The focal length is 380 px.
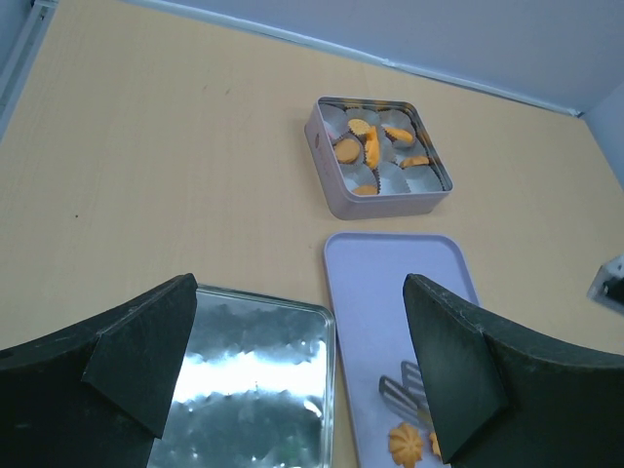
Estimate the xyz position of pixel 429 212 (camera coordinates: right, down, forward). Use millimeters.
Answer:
(177, -42, 589)

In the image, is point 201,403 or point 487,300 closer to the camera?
point 201,403

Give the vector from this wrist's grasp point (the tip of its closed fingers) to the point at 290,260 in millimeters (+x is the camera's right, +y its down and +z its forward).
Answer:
(-25, 11, 329)

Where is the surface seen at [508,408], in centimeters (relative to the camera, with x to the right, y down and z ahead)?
(3.8, 3.3, 7.3)

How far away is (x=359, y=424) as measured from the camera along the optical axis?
0.410 meters

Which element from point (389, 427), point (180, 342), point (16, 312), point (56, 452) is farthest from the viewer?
point (389, 427)

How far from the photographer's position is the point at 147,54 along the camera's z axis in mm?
565

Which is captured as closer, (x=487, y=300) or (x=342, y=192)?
(x=342, y=192)

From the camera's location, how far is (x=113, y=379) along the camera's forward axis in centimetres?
9.0

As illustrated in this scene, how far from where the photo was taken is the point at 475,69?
0.812 m

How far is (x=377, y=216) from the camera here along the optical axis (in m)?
0.554

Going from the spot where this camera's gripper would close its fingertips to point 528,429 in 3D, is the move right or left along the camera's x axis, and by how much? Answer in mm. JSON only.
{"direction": "right", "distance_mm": 44}

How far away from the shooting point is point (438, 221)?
592 millimetres

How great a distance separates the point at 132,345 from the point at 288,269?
0.373 m

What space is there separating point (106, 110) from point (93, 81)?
2.13 inches

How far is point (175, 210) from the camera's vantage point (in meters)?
0.461

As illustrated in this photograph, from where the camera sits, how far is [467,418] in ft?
0.305

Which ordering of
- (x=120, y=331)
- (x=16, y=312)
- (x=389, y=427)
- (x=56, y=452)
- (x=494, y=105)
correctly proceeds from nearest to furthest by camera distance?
(x=56, y=452) < (x=120, y=331) < (x=16, y=312) < (x=389, y=427) < (x=494, y=105)

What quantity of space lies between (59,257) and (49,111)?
20.3 cm

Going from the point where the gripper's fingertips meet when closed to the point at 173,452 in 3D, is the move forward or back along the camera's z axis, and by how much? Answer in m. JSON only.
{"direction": "forward", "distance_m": 0.197}

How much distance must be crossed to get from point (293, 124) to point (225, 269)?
0.884ft

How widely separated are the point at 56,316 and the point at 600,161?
1.036 meters

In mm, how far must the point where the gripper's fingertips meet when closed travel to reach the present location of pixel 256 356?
288

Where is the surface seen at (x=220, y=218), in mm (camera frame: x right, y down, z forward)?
(-117, -26, 475)

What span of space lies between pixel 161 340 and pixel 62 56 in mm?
571

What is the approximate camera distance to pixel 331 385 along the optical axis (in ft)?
1.376

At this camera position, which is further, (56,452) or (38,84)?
(38,84)
